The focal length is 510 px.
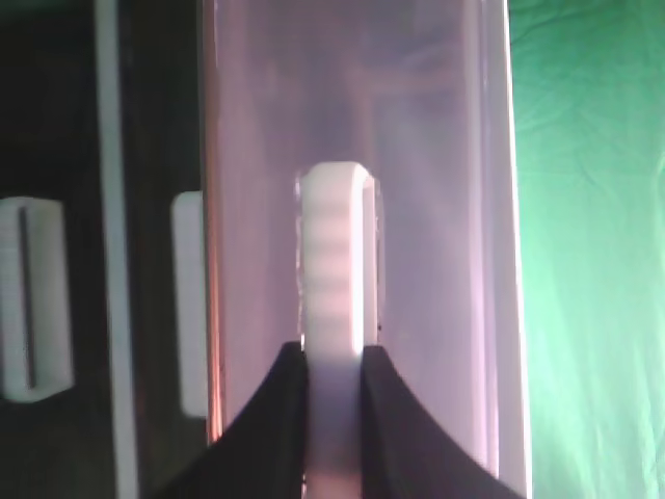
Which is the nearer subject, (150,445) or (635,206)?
(150,445)

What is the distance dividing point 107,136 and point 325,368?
0.206 meters

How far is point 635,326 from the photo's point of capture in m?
0.410

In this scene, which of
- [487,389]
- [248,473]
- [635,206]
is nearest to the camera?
[248,473]

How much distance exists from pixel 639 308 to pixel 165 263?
0.365 meters

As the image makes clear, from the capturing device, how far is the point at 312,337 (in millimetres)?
104

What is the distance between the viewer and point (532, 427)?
42.1 centimetres

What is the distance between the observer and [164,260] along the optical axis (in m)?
0.252

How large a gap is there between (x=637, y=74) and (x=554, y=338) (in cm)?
22.5

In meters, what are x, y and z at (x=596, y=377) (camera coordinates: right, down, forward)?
(0.211, 0.118, 0.414)

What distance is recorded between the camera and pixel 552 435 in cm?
41.8

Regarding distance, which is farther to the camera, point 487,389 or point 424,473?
point 487,389

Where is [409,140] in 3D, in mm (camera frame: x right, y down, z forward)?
(33, -40, 225)

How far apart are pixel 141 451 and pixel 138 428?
0.037 ft

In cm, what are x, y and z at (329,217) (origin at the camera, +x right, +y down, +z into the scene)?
(-0.1, -0.3, 10.7)

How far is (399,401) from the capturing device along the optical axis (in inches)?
3.52

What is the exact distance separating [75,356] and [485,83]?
238 millimetres

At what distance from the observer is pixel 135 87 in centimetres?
25.8

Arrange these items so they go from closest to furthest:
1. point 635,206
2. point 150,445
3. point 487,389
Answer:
point 487,389 → point 150,445 → point 635,206

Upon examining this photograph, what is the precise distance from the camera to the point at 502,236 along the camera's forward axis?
0.216 metres

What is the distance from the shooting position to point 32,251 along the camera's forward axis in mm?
248

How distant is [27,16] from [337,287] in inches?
10.66
